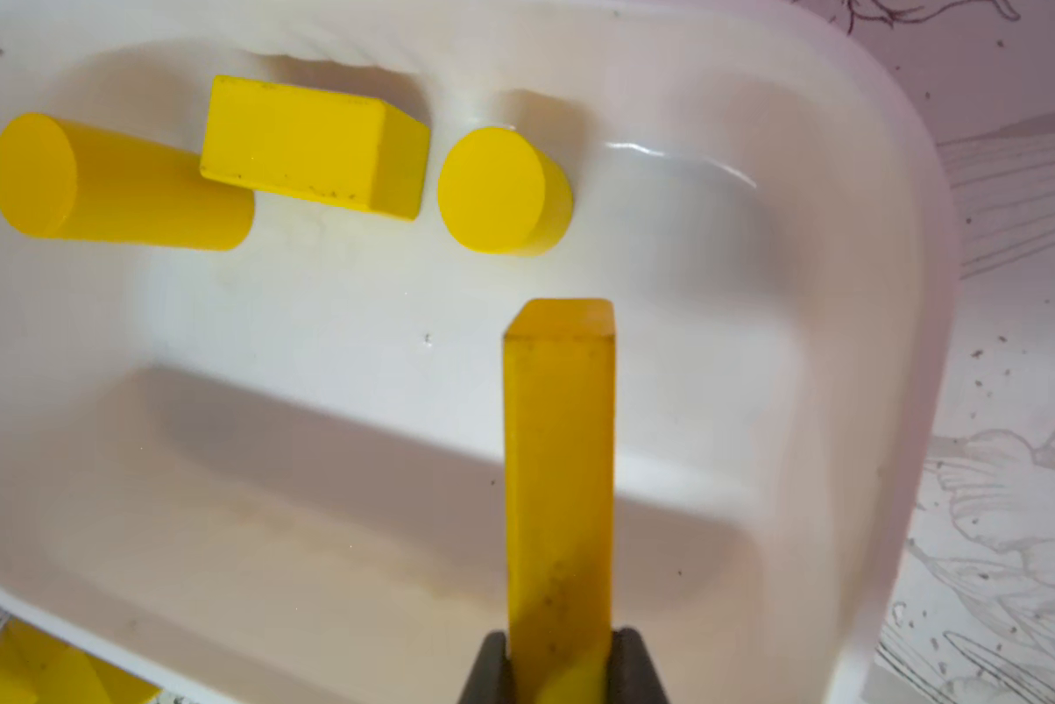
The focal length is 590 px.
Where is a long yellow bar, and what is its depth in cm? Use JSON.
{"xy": [558, 342], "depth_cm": 7.8}
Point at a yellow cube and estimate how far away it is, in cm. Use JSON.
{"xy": [330, 148], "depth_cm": 16.4}
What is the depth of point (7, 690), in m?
0.234
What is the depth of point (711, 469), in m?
0.171
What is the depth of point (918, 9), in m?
0.155
